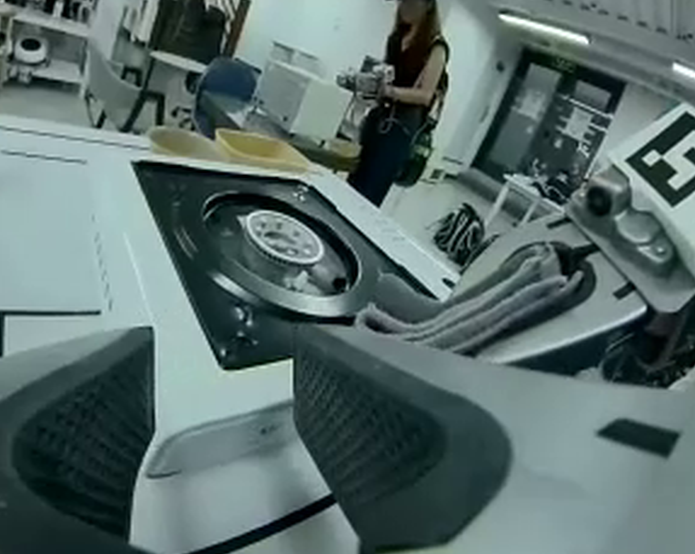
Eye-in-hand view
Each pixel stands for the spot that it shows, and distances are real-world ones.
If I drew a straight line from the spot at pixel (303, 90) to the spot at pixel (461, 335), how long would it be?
From the spot at pixel (303, 90) to the spot at pixel (461, 335) it is 150 cm.

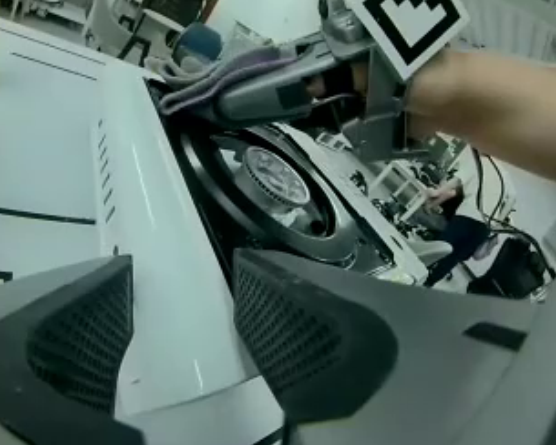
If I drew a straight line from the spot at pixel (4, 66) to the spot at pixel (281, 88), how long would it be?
From the spot at pixel (4, 66) to the spot at pixel (281, 88) it is 32 cm.

